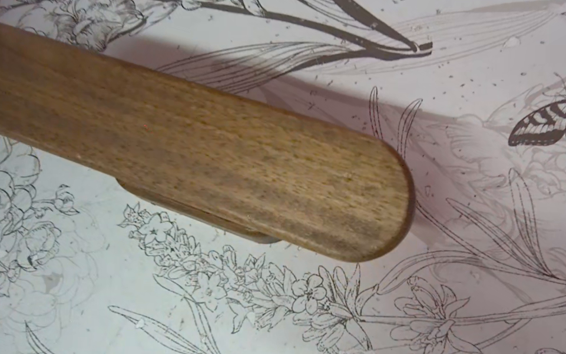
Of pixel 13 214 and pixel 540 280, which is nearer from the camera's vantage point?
pixel 540 280

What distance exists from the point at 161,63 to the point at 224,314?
17.7 centimetres

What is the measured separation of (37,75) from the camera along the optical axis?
0.21m

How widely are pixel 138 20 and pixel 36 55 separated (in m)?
0.14

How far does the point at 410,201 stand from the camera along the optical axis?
0.15 metres

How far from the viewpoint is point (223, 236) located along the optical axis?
0.26 m

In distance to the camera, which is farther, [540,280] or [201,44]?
[201,44]

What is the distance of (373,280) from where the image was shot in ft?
0.72

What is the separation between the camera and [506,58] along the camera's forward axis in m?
0.25

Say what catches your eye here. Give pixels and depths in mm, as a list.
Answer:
- stand [162,138]: 189 mm

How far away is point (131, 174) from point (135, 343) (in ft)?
0.36

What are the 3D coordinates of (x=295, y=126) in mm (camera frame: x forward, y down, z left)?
(172, -19, -7)

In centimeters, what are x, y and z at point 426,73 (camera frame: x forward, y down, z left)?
(26.0, -6.2, -9.5)

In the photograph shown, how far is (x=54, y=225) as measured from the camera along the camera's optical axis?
0.29 m

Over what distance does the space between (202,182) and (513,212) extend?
17.1cm

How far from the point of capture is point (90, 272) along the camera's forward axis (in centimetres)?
27.3

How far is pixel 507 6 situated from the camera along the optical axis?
26.2 centimetres

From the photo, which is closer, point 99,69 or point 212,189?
point 212,189
